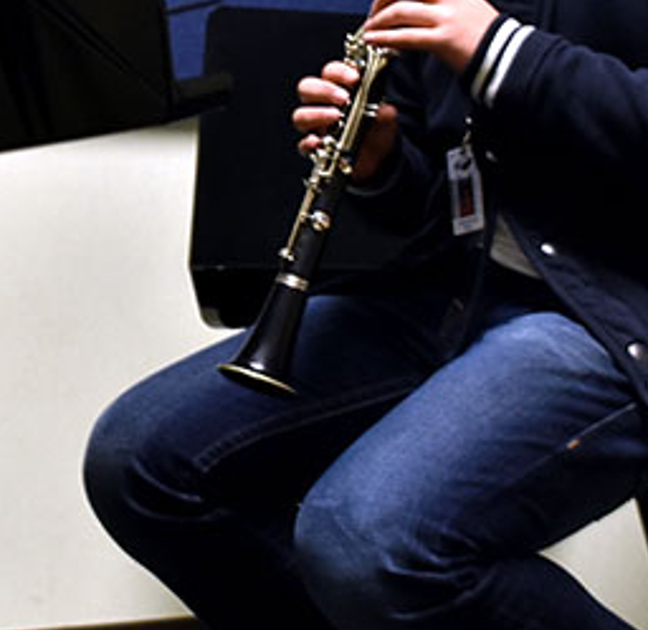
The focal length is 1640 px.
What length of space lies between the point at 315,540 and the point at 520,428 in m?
0.18

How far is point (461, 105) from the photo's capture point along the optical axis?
58.2 inches

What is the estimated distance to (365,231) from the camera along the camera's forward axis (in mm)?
1948

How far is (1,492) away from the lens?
2.18 m

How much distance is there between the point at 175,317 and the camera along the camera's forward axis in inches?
90.3

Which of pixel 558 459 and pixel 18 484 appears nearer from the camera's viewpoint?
pixel 558 459

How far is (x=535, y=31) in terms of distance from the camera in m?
1.25

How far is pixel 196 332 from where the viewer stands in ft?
7.58

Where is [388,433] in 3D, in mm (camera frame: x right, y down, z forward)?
(50, 92, 1282)

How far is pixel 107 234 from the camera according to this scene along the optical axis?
224cm

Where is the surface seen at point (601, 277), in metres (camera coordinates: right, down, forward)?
(0.22, -0.03, 1.31)

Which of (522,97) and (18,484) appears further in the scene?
(18,484)

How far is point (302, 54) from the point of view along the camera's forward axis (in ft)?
6.39

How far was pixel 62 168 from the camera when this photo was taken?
221cm

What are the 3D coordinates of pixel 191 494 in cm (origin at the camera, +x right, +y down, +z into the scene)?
(-12, 16, 144)

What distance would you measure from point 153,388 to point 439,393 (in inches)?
13.2

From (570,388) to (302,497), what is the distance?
1.09 feet

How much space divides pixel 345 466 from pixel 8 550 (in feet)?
3.35

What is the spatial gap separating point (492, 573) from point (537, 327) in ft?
0.65

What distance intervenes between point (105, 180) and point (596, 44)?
1.02 meters
